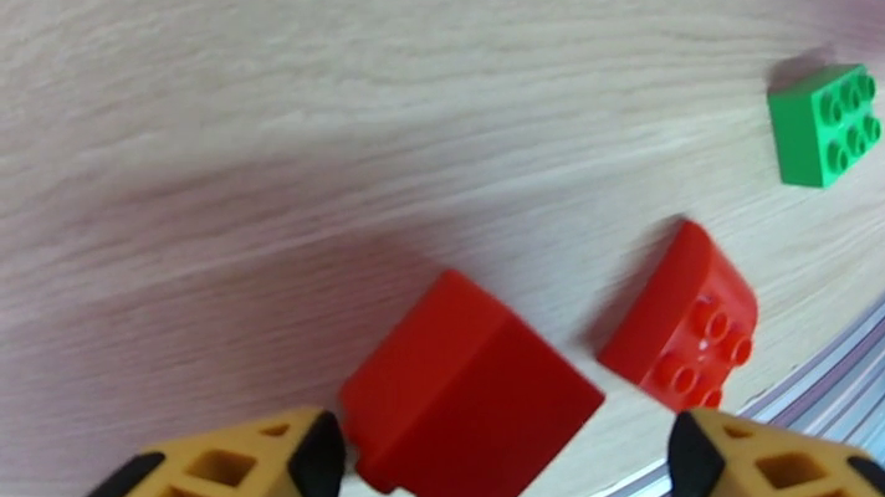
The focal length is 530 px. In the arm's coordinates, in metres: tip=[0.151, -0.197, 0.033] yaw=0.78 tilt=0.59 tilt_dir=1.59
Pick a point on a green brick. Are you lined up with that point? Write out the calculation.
Green brick: pixel (827, 127)
Going straight down, the gripper lands at: (513, 437)
Gap right in the image ≈ 0.116 m
Gap up in the image ≈ 0.062 m
Image right, in the arm's axes = (cos(yaw), sin(yaw)) = (cos(0.78), sin(0.78)) = (0.711, 0.703)
Image up, in the arm's axes = (-sin(yaw), cos(yaw)) = (-0.703, 0.711)
Move = gap right · image right + gap up · image up = 0.116 · (0.711, 0.703) + 0.062 · (-0.703, 0.711) = (0.039, 0.126) m
New position = tip + move = (0.151, -0.197) + (0.039, 0.126) = (0.190, -0.071) m
Distance to move = √(0.039² + 0.126²) = 0.132 m
Lined up (within 0.02 m)? 0.132 ≥ 0.02, so no
